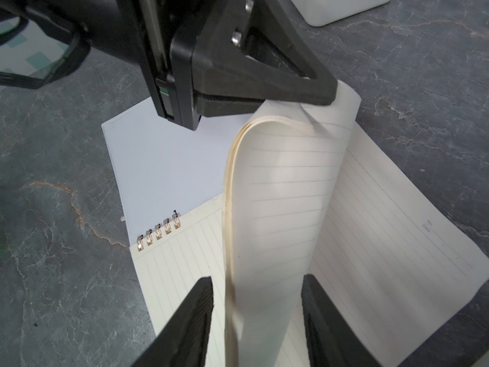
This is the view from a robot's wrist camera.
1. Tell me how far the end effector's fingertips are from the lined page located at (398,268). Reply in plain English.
14.9 centimetres.
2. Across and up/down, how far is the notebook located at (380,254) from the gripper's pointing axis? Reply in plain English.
The gripper should go 10.9 centimetres right and 5.1 centimetres down.
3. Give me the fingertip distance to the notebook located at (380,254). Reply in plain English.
I'd put it at 14.1 centimetres.
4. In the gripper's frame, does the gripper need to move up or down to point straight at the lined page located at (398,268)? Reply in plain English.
The gripper should go down.
